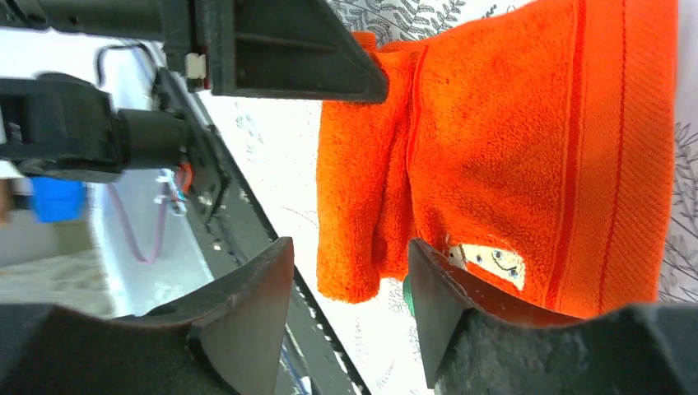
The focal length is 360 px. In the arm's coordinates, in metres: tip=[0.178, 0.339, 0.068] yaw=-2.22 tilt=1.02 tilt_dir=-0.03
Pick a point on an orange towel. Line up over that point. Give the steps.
Orange towel: at (507, 160)
Going straight down, the gripper lands at: (414, 228)
Offset right in the picture ≈ 0.045 m
Offset up in the picture ≈ 0.034 m
Picture right, in the arm's axes = (cos(yaw), sin(yaw)) = (cos(-2.22), sin(-2.22)) = (-0.605, -0.797)
Picture up, in the arm's axes = (-sin(yaw), cos(yaw)) = (0.797, -0.605)
Move = offset right × picture right + offset up × picture up = 0.045 × (-0.605, -0.797) + 0.034 × (0.797, -0.605) = (0.000, -0.056) m
New position = tip + move = (0.178, 0.339) + (0.000, -0.056) = (0.178, 0.283) m
Length of the move = √(0.000² + (-0.056)²) = 0.056 m
Lined up before the move (within 0.02 m)? 0.056 ≥ 0.02, so no
